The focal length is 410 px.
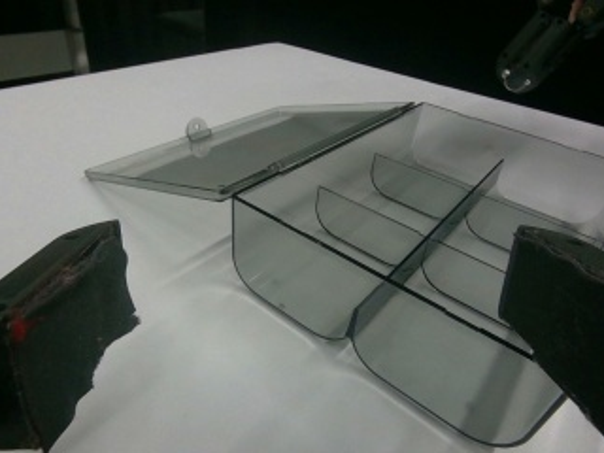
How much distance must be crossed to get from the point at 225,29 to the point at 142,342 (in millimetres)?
1400

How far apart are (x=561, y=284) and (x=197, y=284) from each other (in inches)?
5.56

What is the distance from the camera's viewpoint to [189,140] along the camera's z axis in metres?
0.30

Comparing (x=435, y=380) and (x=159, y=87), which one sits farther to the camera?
(x=159, y=87)

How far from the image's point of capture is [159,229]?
0.21m

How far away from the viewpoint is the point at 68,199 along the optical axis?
22.3 cm

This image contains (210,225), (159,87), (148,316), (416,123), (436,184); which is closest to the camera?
(148,316)

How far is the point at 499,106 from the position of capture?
447 mm

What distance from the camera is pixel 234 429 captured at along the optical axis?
13.1 centimetres

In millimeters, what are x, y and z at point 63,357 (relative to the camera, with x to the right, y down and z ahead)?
(-39, 21, 64)

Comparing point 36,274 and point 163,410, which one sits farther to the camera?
point 163,410

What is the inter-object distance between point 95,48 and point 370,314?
2.19 m

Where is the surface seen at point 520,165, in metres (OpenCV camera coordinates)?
(0.134, -0.038, 0.260)

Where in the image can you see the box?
[442,218]

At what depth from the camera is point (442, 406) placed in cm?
13.8

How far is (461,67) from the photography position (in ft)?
2.16

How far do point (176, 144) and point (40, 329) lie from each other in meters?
0.25

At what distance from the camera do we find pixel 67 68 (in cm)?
163.8
